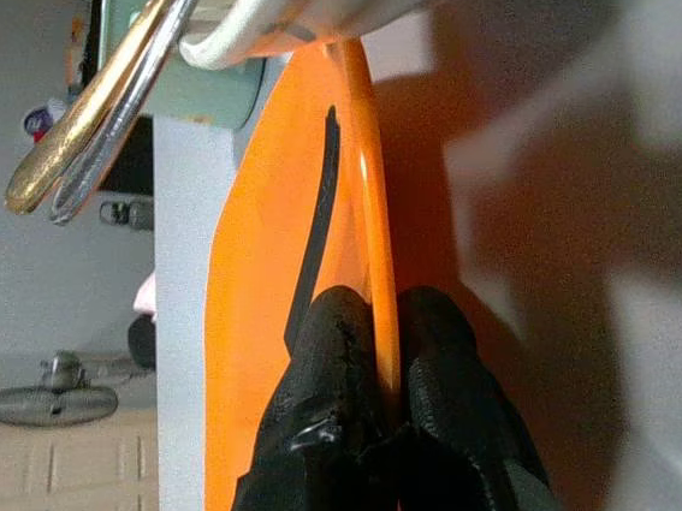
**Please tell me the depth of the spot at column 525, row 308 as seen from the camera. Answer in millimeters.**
97 millimeters.

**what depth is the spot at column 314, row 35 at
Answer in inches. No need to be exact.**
3 inches.

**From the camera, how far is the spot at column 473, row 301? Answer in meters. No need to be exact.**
0.11 meters.

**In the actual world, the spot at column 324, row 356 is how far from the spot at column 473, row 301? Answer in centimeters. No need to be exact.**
5 centimeters.

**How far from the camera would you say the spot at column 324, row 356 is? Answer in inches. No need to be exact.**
3 inches.

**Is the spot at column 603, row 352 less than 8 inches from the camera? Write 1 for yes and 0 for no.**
1

